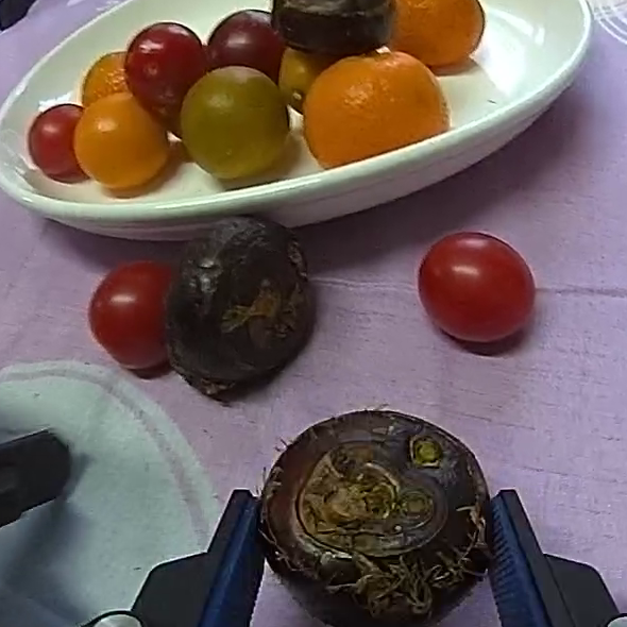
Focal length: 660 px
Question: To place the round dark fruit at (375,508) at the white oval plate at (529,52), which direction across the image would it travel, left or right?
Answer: right

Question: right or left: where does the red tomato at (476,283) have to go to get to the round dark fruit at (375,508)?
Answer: left

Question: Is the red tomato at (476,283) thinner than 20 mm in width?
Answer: nope

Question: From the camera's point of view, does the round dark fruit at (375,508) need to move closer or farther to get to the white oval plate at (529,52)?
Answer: farther

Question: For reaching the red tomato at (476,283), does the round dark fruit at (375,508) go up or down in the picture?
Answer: up

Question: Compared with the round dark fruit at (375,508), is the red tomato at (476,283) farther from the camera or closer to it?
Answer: farther

